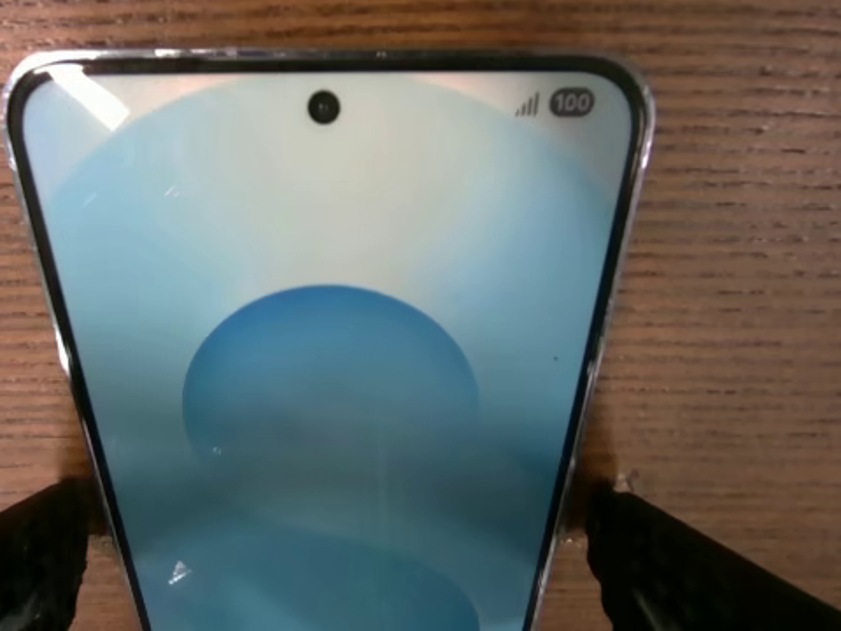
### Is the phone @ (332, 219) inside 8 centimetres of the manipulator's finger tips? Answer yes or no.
Yes.

